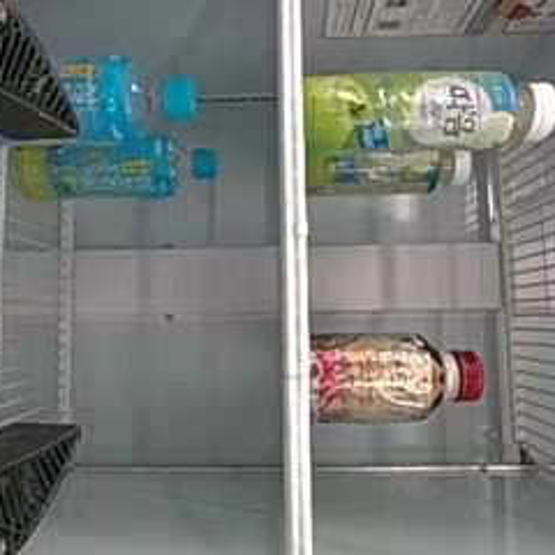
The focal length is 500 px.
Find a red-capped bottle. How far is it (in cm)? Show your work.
Location: (387, 378)
Opposite edges: (398, 336), (398, 422)
Span in pixels = 422 − 336 = 86 px
Physical span ≈ 6.0 cm
Depth = focal length × physical span / span in pixels = 500 × 6.0 / 86 = 34.9 cm
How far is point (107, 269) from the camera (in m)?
0.65
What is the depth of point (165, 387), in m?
0.66
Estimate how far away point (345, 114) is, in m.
0.34
